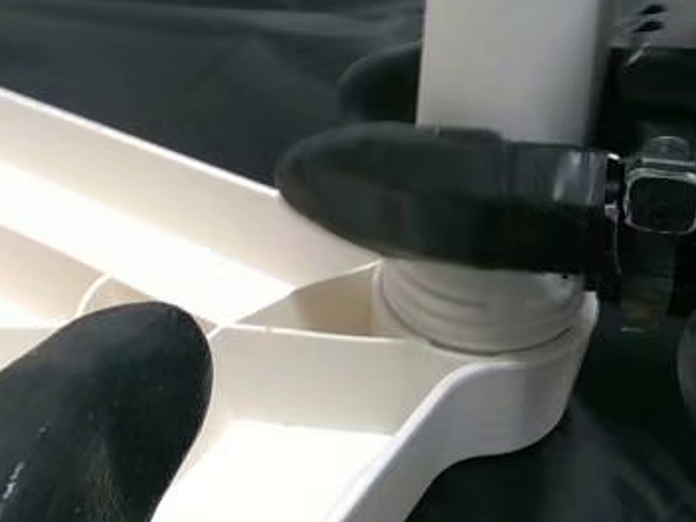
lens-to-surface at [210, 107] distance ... 32.0 centimetres.
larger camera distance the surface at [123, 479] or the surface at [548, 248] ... The surface at [548, 248].
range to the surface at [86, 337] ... 8.4 centimetres.
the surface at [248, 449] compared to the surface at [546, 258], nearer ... The surface at [546, 258].
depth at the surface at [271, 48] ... 37.1 centimetres.
